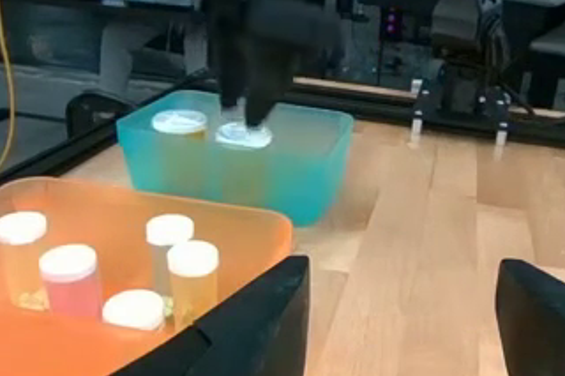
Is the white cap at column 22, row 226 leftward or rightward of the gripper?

Left.

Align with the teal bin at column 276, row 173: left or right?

Left.

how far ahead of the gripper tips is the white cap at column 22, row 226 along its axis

19.6cm.

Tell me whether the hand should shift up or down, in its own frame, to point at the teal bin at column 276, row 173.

Down.

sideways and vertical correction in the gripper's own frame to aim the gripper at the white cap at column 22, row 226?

Left by 19.8cm, down by 7.4cm.

